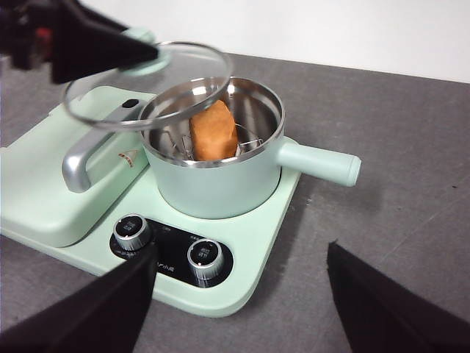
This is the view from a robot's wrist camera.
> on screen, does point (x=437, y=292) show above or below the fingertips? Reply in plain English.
Point (x=437, y=292) appears below the fingertips in the photo.
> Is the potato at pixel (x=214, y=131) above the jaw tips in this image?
Yes.
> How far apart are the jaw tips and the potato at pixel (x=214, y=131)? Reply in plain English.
Distance from the fingertips to the potato at pixel (x=214, y=131): 23.4 cm.
